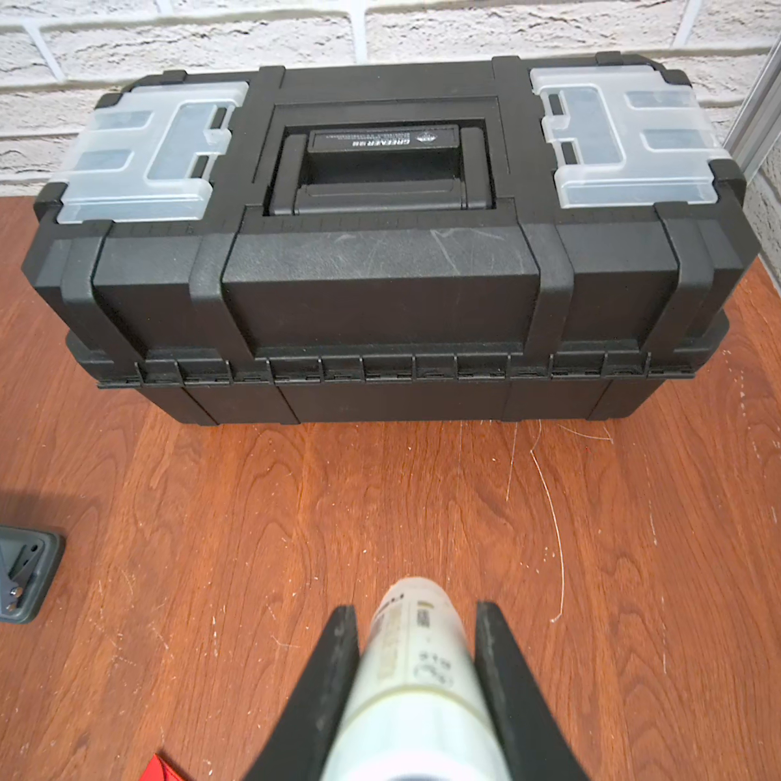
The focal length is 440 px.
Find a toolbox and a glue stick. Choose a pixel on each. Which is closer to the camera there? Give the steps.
Toolbox: pixel (444, 239), depth: about 22.3 cm
Glue stick: pixel (414, 727), depth: about 5.2 cm
Depths: 5.2 < 22.3
Closer to the camera: glue stick
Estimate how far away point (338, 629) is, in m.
0.07
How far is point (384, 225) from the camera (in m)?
0.23
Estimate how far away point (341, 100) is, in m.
0.28
